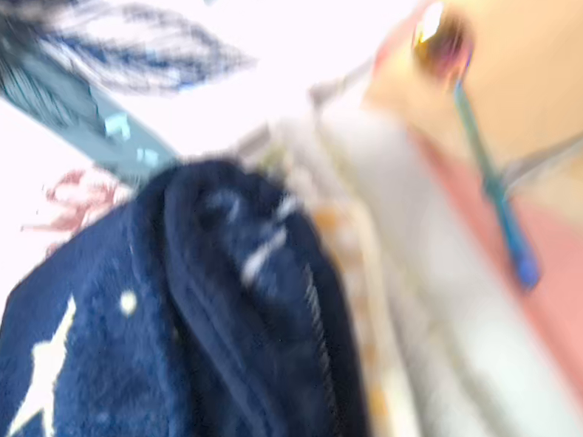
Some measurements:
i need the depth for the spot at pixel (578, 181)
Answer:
Approx. 30.4 centimeters.
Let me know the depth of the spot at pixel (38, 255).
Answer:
Approx. 66.6 centimeters.
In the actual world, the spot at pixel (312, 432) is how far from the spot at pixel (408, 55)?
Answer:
Approx. 28.6 centimeters.
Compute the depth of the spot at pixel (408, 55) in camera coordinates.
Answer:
Approx. 40.8 centimeters.
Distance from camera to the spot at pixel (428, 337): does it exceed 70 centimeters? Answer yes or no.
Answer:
No.
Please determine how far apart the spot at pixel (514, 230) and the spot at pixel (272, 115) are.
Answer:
Approx. 29.9 centimeters.
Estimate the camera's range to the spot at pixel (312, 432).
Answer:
Approx. 23.4 centimeters.
